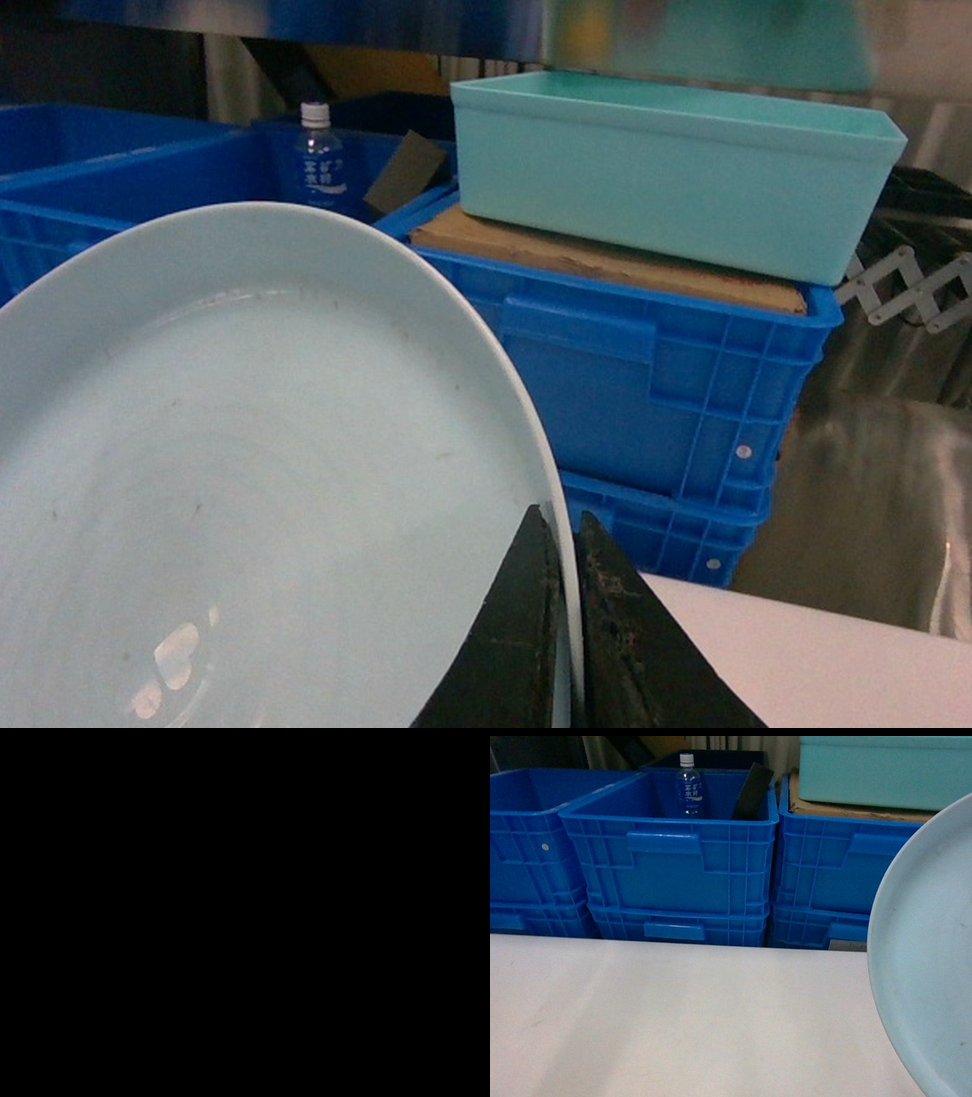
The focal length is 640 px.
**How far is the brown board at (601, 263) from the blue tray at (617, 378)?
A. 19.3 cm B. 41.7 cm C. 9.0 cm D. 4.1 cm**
C

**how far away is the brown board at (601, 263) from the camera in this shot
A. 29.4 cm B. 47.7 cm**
B

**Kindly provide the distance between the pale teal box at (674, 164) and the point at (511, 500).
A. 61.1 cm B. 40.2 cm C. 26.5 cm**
B

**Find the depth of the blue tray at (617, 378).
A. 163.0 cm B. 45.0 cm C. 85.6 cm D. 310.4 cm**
B

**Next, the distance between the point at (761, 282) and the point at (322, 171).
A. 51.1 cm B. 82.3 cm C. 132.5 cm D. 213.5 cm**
A

